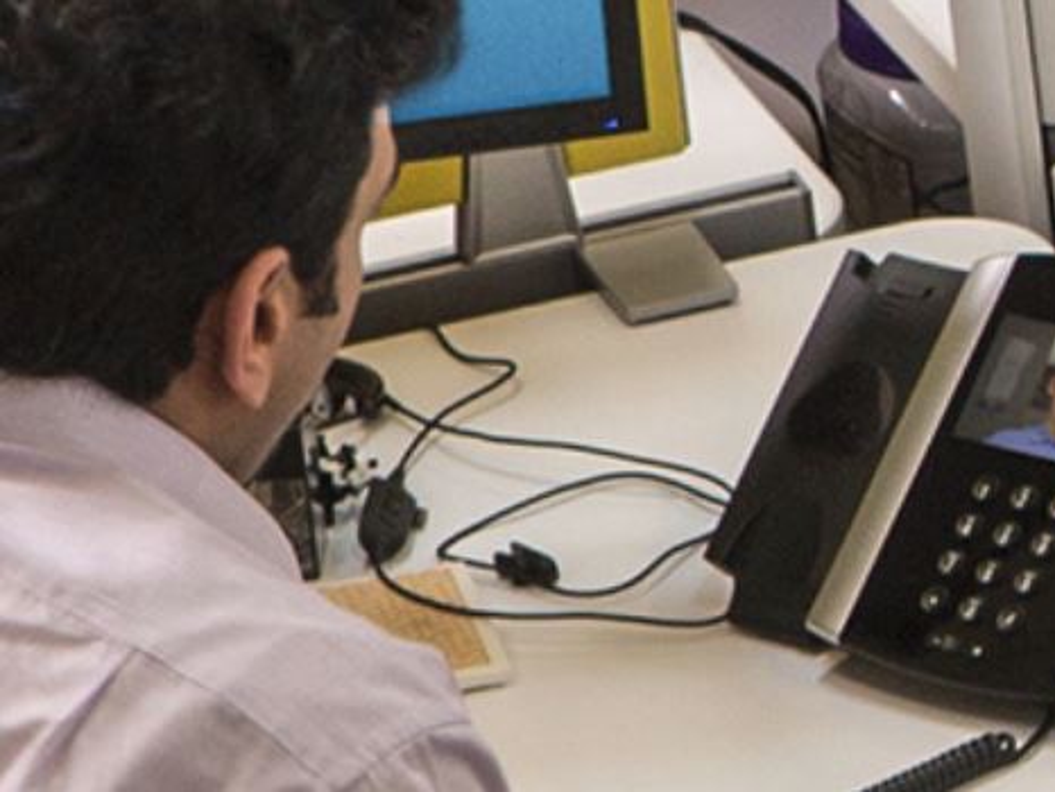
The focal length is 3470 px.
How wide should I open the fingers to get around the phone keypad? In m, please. 0.04m
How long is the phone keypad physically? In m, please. 0.07m
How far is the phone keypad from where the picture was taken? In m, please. 1.22m
